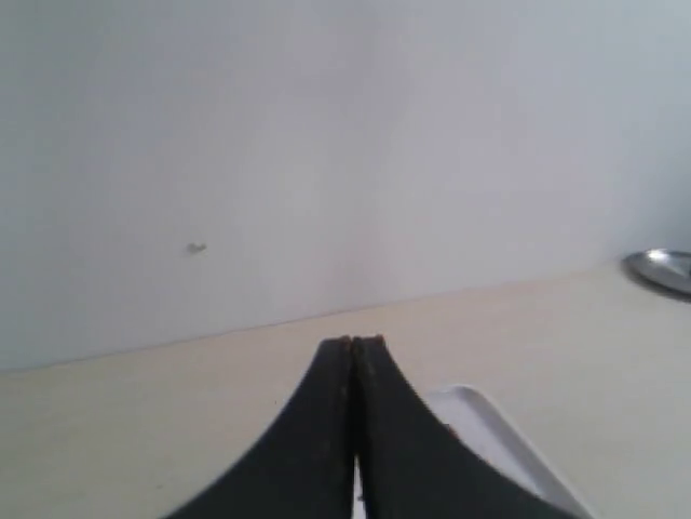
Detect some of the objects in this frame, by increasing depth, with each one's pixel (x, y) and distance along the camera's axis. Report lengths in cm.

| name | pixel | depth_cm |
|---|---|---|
| white tray | [476, 420] | 55.4 |
| silver metal plate | [665, 268] | 94.7 |

